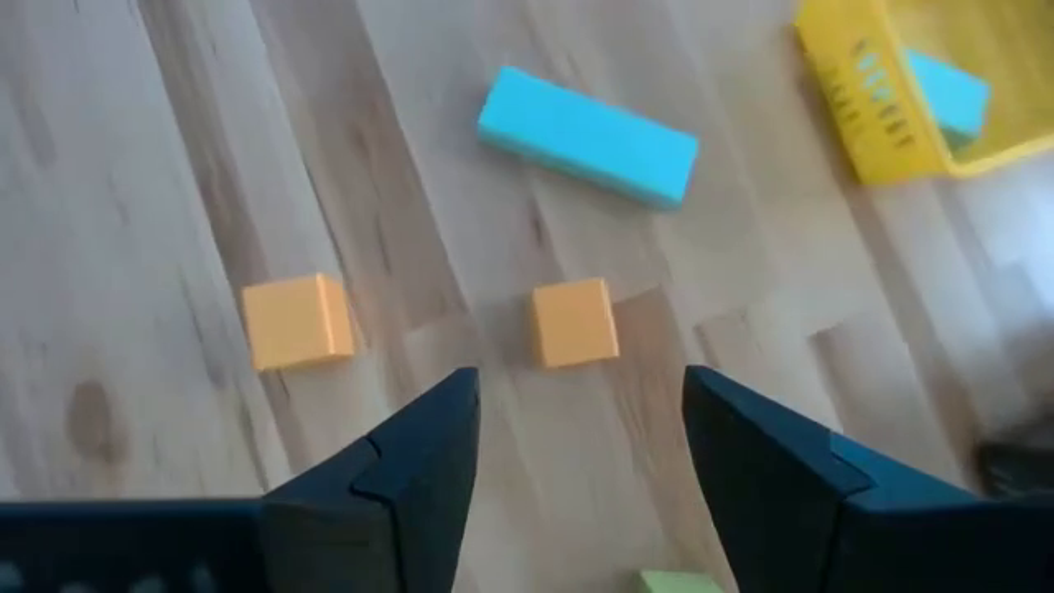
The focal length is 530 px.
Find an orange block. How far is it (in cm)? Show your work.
Pixel: (298, 320)
Edges: (291, 280), (305, 363)
Apparent span = √((305 − 291)² + (363 − 280)²) = 84 px
Physical span ≈ 3.0 cm
Depth = focal length × physical span / apparent span = 530 × 3.0 / 84 = 18.9 cm
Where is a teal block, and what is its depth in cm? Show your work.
Pixel: (583, 137)
Edges: (487, 100), (689, 177)
Apparent span = √((689 − 487)² + (177 − 100)²) = 216 px
Physical span ≈ 8.9 cm
Depth = focal length × physical span / apparent span = 530 × 8.9 / 216 = 21.8 cm
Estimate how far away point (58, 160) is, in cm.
21.5
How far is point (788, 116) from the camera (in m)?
0.246
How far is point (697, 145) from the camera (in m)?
0.240
